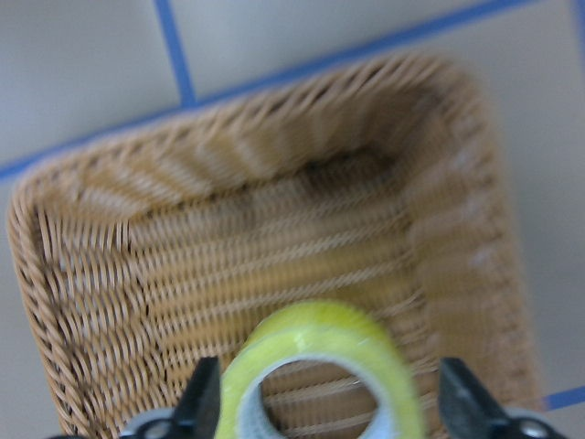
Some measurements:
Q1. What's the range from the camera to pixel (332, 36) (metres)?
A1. 0.280 m

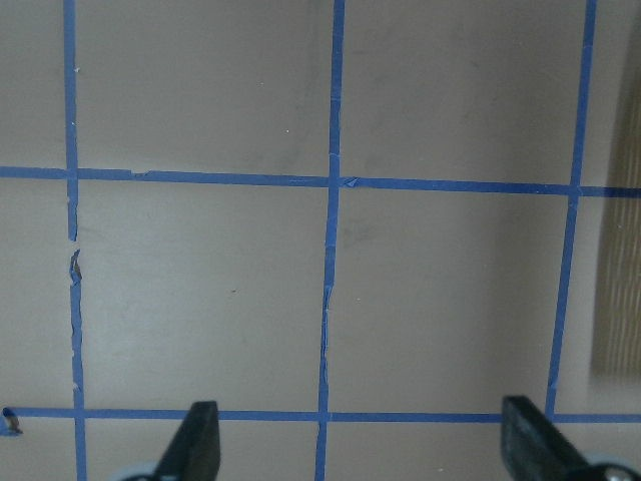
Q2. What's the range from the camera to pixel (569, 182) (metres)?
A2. 0.459 m

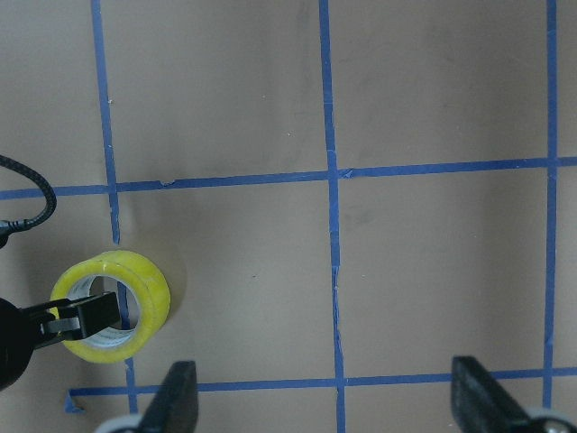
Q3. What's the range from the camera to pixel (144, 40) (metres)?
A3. 0.450 m

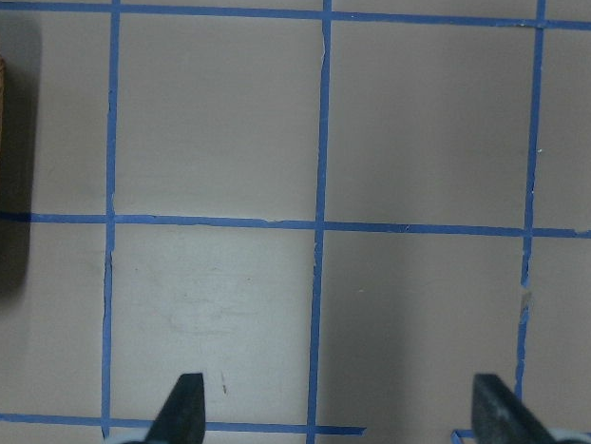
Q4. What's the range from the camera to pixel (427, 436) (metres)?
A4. 0.514 m

